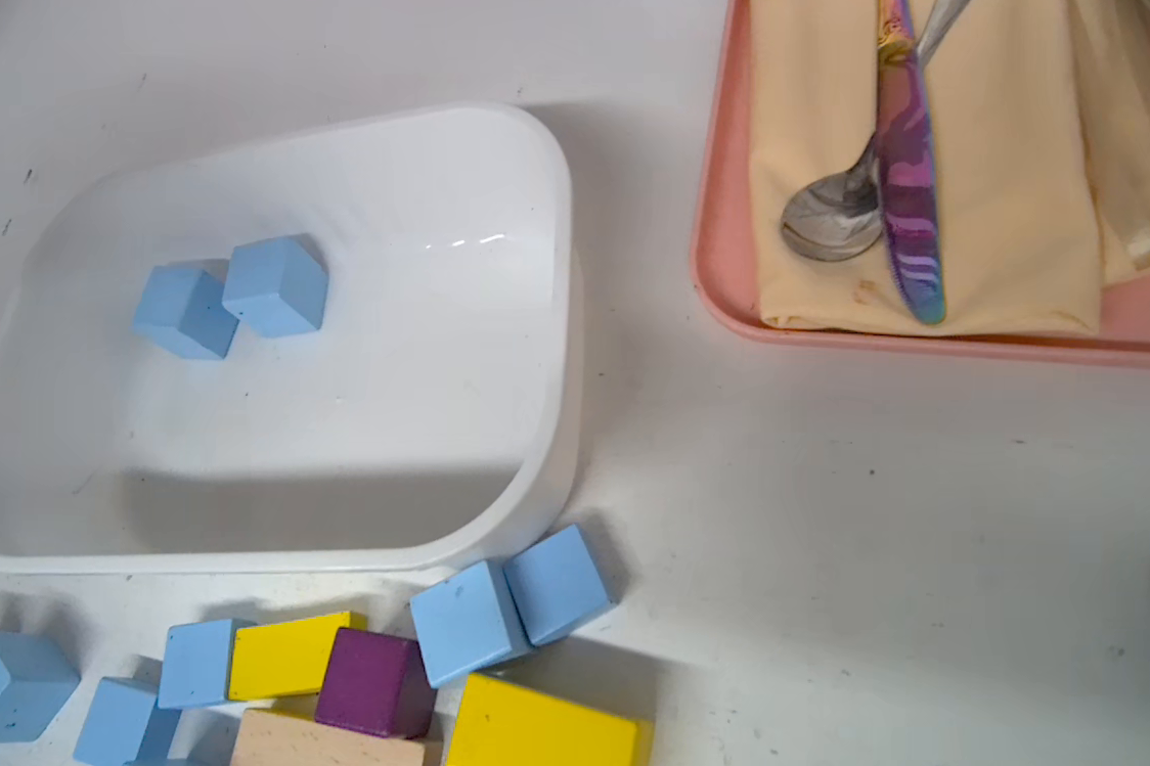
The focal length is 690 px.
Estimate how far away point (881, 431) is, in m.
0.24
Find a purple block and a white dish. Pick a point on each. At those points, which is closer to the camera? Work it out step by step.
Purple block: pixel (377, 694), depth: about 22.6 cm
White dish: pixel (377, 443), depth: about 29.2 cm
Depths: 22.6 < 29.2
Closer: purple block
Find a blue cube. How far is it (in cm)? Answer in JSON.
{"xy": [185, 319], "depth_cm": 30.9}
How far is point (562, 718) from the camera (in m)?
0.21
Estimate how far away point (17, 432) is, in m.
0.28
